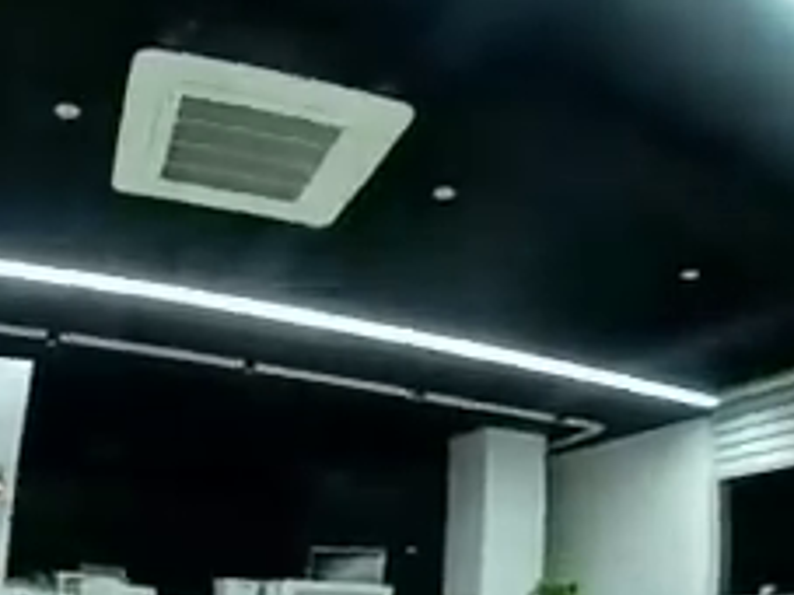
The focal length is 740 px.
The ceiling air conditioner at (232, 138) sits 95.3 in from the camera.
